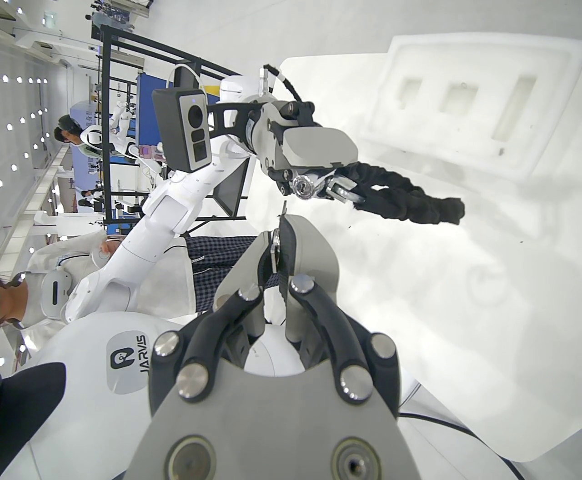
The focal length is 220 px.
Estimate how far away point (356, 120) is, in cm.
52.5
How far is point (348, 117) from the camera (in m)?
0.543
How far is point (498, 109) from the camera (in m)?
0.304
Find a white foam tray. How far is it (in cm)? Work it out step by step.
Location: (477, 96)
Opposite edges: (459, 157), (492, 34)
Apparent span = √((492 - 459)² + (157 - 34)²) = 127 px
Real span ≈ 19.3 cm
Depth = focal length × real span / apparent span = 220 × 19.3 / 127 = 33.4 cm
